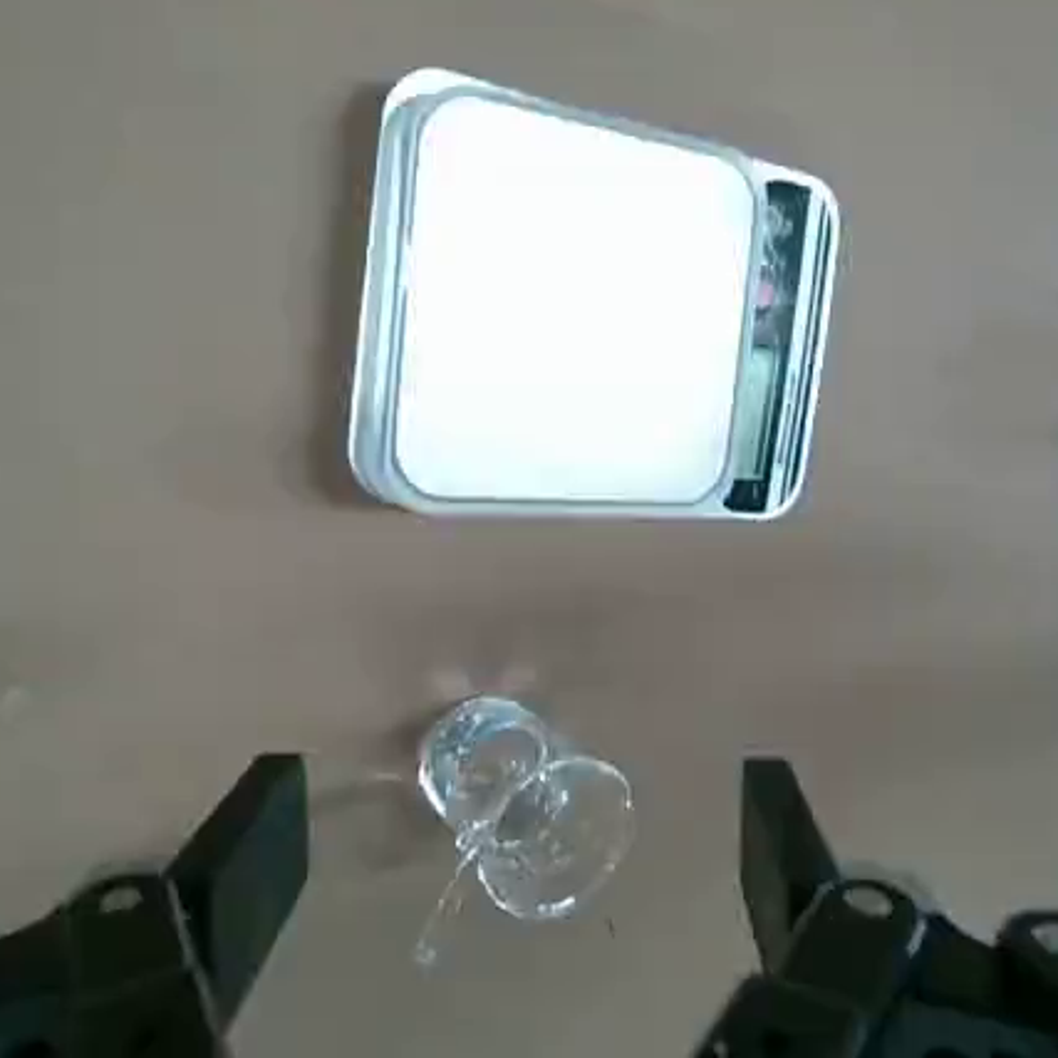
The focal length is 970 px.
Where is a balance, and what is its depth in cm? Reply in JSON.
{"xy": [576, 303], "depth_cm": 34.3}
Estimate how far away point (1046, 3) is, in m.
0.485
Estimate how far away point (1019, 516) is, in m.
0.530
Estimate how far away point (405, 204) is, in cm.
31.1
